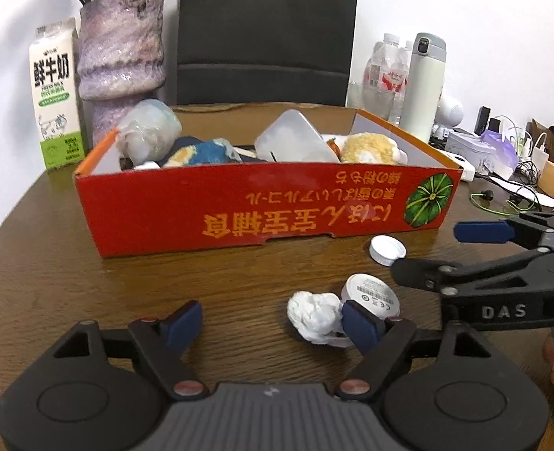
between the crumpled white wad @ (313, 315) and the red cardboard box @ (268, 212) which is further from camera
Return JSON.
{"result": "red cardboard box"}
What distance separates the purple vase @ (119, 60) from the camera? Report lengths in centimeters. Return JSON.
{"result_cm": 27.6}
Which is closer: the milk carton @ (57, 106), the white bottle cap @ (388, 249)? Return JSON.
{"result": "white bottle cap"}
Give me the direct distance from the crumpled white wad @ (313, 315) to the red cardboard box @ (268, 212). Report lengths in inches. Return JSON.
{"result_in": 3.3}
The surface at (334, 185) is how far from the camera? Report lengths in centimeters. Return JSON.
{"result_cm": 20.2}
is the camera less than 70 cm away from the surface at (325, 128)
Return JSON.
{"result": true}
